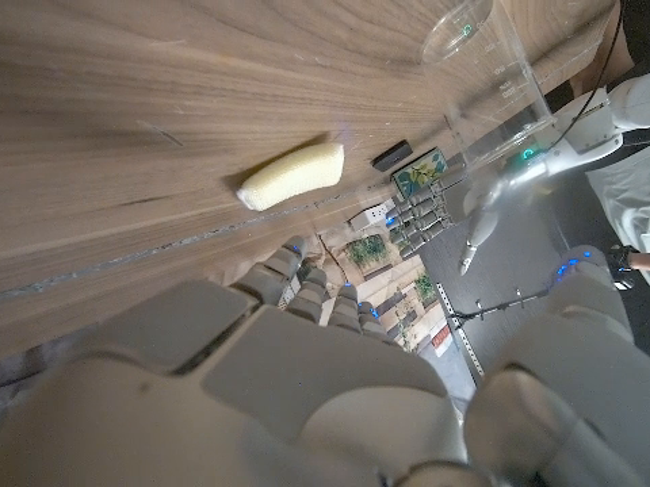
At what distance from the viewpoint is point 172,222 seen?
1.009 ft

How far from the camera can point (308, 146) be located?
296 mm

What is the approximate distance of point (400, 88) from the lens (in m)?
0.275

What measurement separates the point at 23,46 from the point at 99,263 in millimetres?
234

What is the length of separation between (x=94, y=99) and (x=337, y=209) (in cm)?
55.5

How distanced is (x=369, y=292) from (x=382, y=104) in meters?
0.680

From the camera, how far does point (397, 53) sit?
22.0 centimetres

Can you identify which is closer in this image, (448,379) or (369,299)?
(369,299)

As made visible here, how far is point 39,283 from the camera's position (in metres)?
0.292

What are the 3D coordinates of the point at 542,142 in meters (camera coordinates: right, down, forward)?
(0.317, -0.137, 0.398)

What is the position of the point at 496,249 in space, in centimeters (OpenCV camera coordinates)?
(116.8, 3.7, 188.6)

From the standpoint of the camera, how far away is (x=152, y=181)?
22.7 cm

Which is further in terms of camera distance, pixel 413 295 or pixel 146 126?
pixel 413 295

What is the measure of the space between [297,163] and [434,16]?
149 mm

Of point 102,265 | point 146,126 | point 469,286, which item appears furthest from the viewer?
point 469,286

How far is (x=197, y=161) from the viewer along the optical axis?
230 millimetres

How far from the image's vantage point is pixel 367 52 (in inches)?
7.99

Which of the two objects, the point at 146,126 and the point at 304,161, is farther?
the point at 304,161

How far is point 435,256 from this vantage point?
7.161ft

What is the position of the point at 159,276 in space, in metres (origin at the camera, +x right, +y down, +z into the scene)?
(-0.224, 0.043, 0.459)

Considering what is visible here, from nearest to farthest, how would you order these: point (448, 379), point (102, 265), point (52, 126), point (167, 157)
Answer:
point (52, 126), point (167, 157), point (102, 265), point (448, 379)

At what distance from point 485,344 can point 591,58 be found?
6.517ft

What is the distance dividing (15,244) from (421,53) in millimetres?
302
